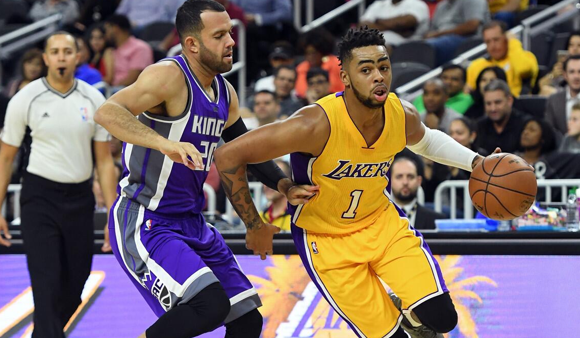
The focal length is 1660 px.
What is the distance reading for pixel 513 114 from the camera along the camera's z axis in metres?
14.5

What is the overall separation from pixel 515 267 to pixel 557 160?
169 inches

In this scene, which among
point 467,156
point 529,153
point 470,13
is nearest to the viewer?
point 467,156

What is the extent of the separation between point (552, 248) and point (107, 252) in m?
2.87

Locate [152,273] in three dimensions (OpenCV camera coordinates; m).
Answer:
(-0.61, 0.46, 7.36)

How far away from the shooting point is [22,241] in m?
10.6

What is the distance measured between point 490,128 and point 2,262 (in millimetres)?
5485

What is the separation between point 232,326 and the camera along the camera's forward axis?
302 inches

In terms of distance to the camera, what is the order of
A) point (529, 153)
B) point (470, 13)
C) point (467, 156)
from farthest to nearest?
point (470, 13) → point (529, 153) → point (467, 156)

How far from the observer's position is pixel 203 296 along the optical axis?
23.4ft

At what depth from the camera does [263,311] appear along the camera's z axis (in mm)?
9905

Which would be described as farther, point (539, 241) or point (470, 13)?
point (470, 13)

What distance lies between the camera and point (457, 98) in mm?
16621

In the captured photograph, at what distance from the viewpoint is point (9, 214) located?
51.3 feet

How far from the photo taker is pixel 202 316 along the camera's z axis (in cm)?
709

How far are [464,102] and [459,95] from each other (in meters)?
0.15

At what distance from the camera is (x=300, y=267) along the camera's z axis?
998 centimetres

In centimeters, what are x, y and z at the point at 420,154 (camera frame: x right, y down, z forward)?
(68, -8, 869)

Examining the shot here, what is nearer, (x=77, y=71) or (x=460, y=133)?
(x=460, y=133)

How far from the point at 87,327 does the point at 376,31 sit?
11.4 ft

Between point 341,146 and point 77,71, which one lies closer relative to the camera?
point 341,146

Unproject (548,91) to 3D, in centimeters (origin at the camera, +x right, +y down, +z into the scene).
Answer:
(259, -78, 1663)

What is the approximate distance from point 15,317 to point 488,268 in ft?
9.98
